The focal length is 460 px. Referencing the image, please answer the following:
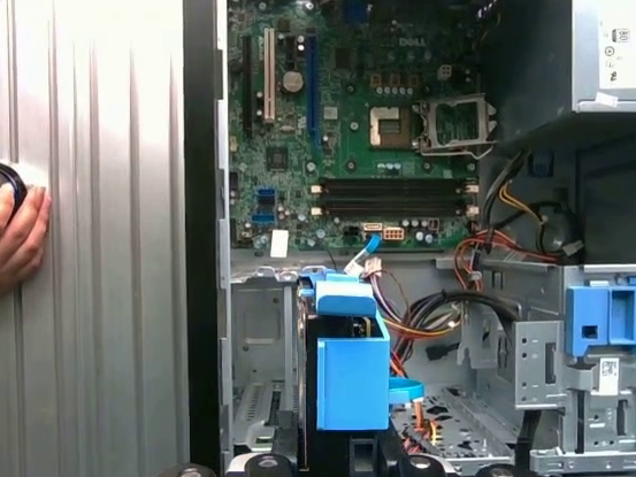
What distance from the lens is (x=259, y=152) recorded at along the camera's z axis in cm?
44.1

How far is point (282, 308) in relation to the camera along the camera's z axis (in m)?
0.45

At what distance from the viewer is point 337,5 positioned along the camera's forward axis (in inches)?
17.59

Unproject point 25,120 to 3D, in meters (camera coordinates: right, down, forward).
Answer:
(-0.291, -0.118, 0.448)

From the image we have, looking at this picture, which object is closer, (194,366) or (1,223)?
(194,366)

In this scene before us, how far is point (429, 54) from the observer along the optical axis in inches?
17.60

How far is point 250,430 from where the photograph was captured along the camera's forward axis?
1.058 feet

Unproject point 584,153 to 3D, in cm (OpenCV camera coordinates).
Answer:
(26.4, -8.4, 45.4)

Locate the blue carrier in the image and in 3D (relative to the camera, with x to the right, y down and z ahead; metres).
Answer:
[352, 371], at (0.009, 0.035, 0.118)

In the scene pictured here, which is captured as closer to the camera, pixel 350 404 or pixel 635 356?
pixel 350 404

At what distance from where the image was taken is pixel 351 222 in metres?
0.44

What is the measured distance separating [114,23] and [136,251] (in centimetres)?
22.9

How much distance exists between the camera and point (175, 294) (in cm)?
45.5

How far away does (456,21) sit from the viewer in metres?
0.45

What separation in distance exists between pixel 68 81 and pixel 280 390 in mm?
370

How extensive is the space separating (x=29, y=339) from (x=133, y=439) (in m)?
0.15

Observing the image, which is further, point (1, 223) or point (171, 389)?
point (171, 389)

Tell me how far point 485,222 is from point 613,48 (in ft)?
0.58
